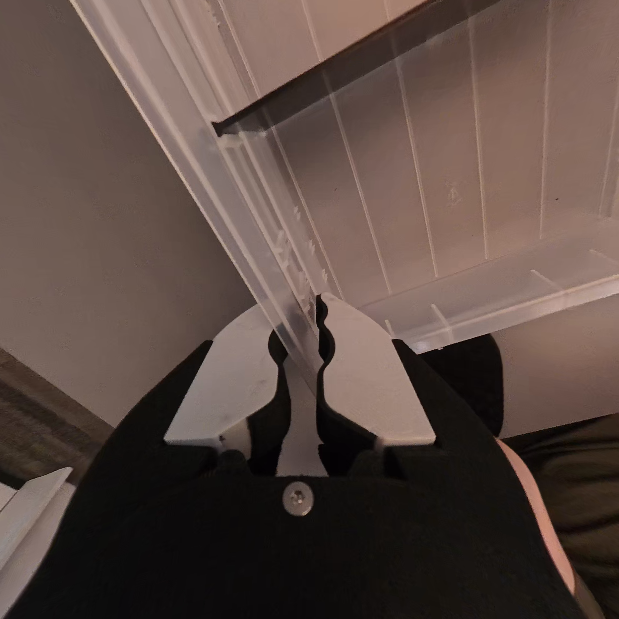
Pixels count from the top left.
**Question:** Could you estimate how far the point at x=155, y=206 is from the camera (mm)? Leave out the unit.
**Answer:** 167

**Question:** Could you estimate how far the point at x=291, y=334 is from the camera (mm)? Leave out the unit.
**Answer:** 109

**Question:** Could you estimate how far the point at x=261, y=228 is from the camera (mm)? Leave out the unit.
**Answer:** 103

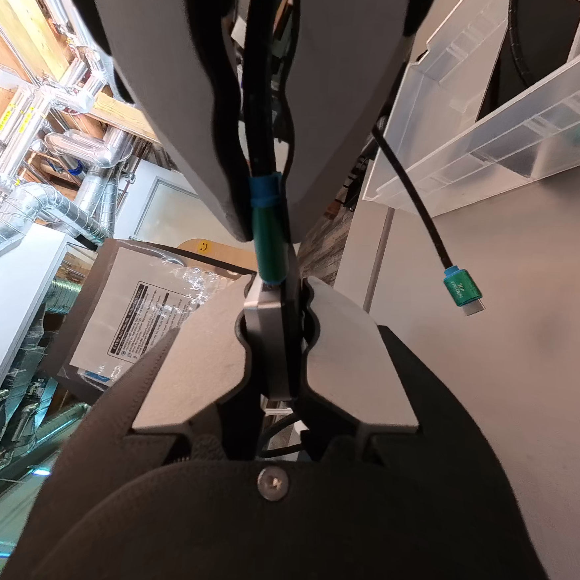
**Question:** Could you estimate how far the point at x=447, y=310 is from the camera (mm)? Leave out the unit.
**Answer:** 303

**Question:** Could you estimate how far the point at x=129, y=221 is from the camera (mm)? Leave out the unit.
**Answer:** 3697

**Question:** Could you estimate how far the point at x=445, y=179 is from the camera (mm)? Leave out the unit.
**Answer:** 291

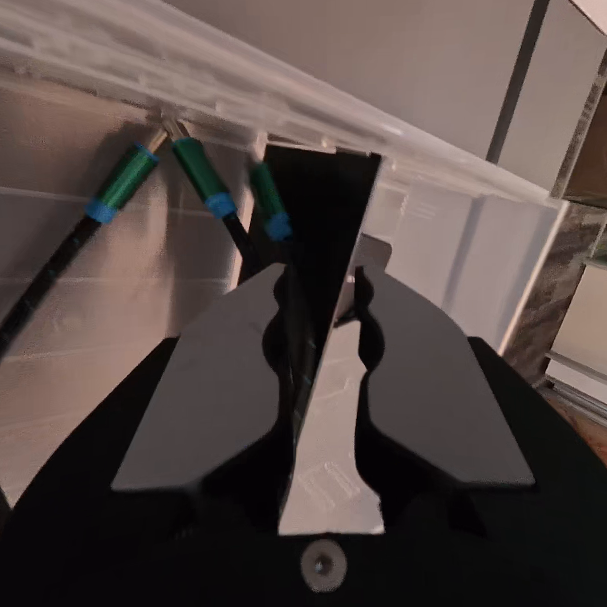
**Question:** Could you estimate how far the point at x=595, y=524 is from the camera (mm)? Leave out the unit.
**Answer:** 56

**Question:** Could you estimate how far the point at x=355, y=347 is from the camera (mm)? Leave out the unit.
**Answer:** 324

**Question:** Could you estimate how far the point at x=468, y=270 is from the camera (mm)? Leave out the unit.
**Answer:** 261

